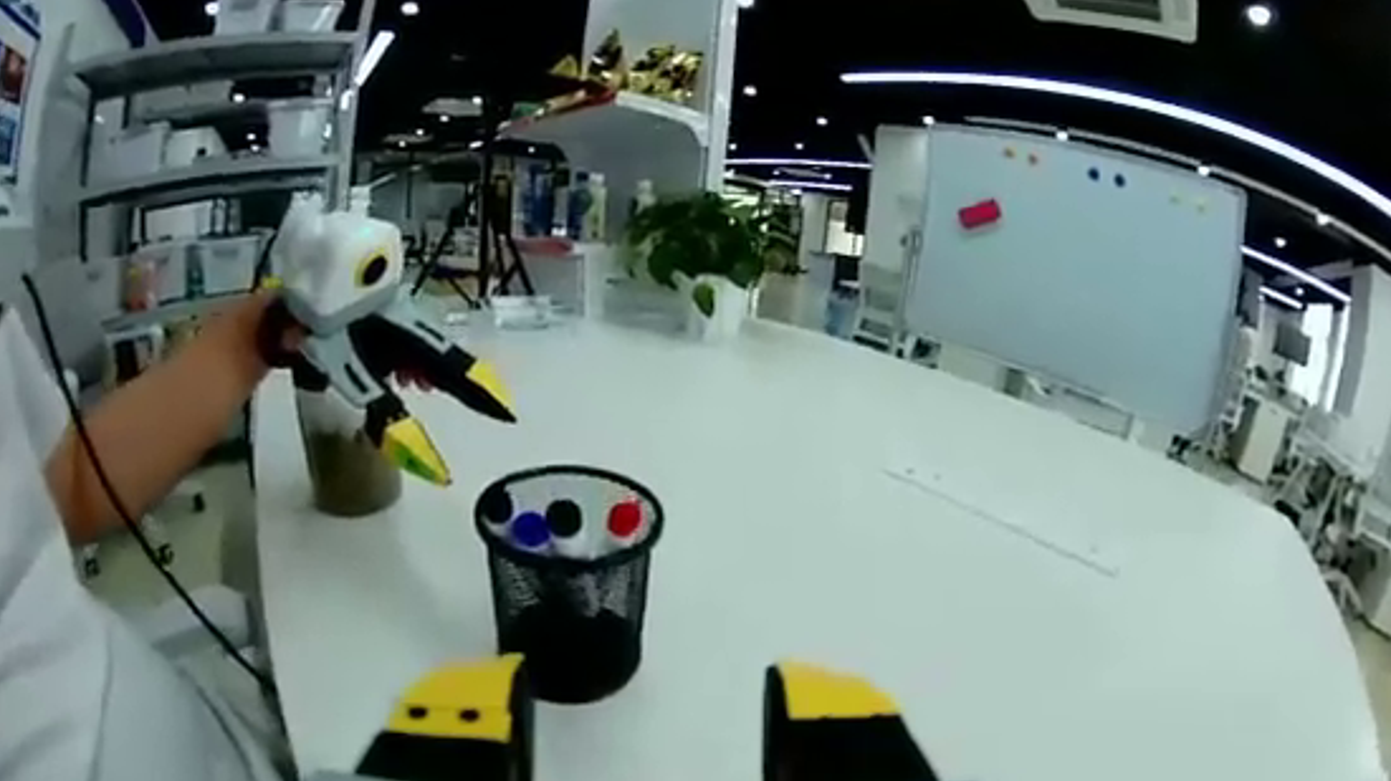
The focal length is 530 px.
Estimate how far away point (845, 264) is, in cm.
494.0
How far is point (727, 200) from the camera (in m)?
1.002
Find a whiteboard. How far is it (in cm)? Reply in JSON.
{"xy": [1101, 284], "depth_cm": 88.1}
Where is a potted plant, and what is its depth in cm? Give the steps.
Position in the image: (709, 246)
Endpoints: (663, 200), (751, 288)
Apparent size = √((751 - 663)² + (288 - 200)²) = 124 px
True size ≈ 25.3 cm
Distance from the camera = focal length × true size / apparent size = 530 × 25.3 / 124 = 108.1 cm
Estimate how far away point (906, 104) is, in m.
4.156
